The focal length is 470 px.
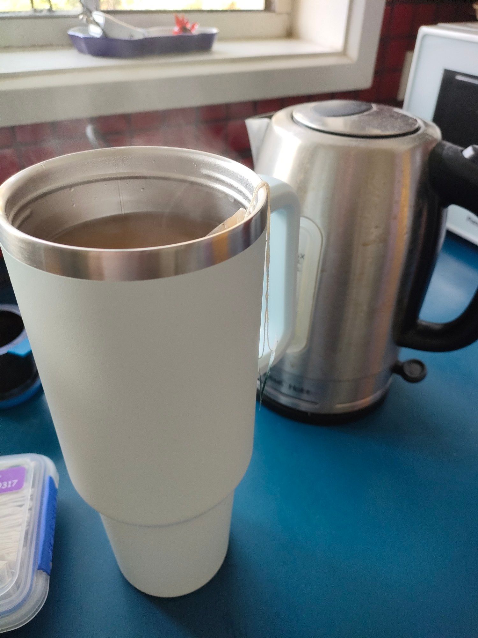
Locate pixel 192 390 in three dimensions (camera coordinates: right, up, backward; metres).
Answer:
(-0.03, -0.04, -0.28)

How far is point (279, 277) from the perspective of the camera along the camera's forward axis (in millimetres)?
415

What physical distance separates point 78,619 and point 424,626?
11.7 inches

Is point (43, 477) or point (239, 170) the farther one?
point (43, 477)

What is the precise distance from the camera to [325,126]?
0.46m

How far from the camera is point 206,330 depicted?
261 millimetres

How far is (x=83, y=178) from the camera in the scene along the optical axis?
322 millimetres

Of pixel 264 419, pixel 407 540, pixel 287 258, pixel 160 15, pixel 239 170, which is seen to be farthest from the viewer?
pixel 160 15

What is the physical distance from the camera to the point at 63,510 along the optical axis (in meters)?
0.49

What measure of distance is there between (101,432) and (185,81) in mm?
574

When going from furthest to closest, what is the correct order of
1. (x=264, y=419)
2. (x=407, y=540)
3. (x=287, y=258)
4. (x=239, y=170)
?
(x=264, y=419) → (x=407, y=540) → (x=287, y=258) → (x=239, y=170)

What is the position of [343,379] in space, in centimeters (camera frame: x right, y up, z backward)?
(12, -7, -54)

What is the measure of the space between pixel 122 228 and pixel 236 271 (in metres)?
0.12

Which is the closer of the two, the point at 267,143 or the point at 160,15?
the point at 267,143

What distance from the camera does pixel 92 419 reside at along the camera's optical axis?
0.28 metres

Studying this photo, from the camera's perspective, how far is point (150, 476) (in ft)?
1.00

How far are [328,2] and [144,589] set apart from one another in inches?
36.7

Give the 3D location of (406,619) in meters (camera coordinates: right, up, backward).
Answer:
(0.14, -0.26, -0.41)

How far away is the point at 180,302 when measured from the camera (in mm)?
241

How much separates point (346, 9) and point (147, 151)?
67 centimetres

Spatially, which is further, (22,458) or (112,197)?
(22,458)

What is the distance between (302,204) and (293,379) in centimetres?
20

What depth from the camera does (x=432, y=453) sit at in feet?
1.79
